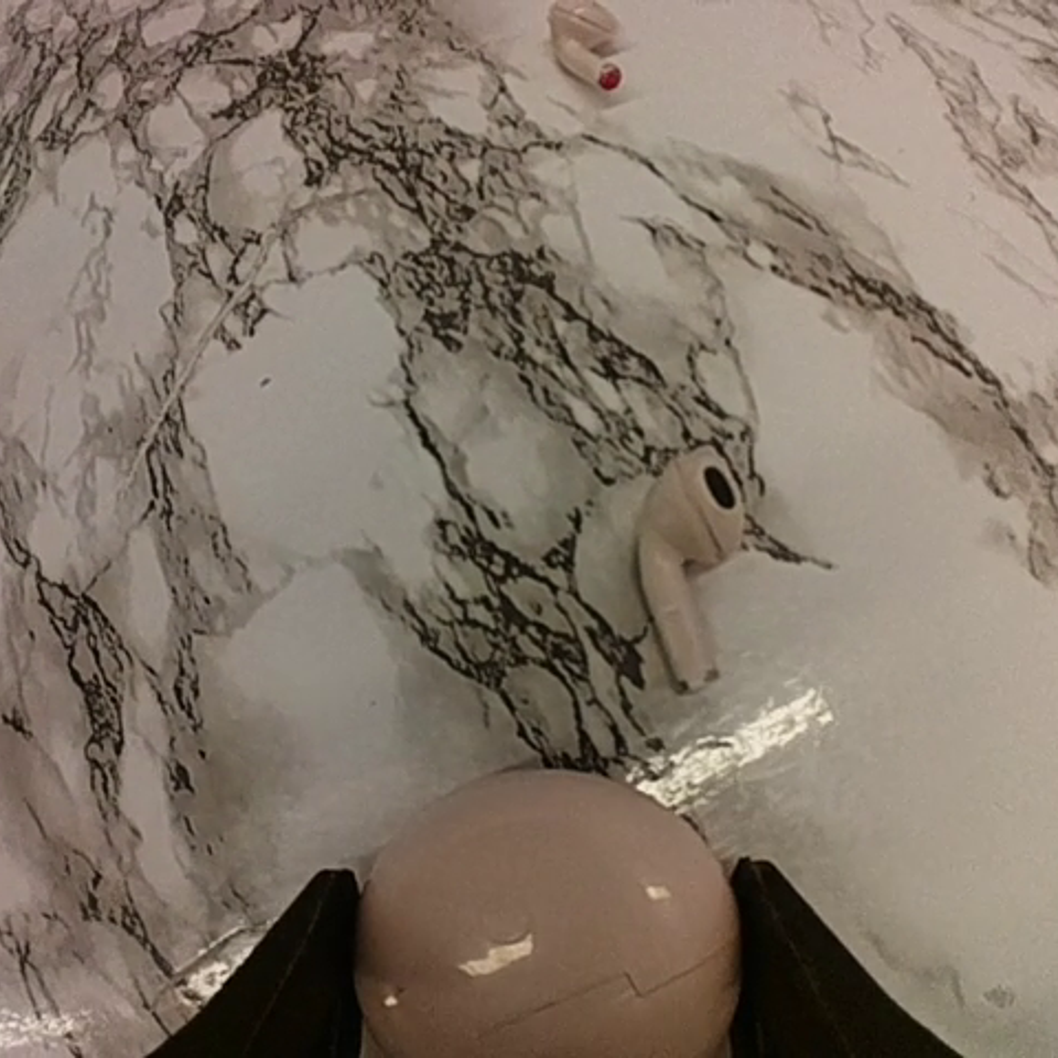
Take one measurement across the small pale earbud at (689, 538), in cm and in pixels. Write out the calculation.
Physical size ≈ 2.9 cm
Endpoints: (667, 656), (707, 451)
Size in pixels = √((707 - 667)² + (656 - 451)²) = 209 px
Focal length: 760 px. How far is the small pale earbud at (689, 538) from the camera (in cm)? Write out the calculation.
Distance from the camera = focal length × physical size / size in pixels = 760 × 2.9 / 209 = 10.5 cm
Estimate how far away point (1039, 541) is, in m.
0.112
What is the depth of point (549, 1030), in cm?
7.2
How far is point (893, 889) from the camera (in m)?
0.095
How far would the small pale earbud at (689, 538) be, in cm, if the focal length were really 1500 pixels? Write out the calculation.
Distance from the camera = focal length × physical size / size in pixels = 1500 × 2.9 / 209 = 20.8 cm
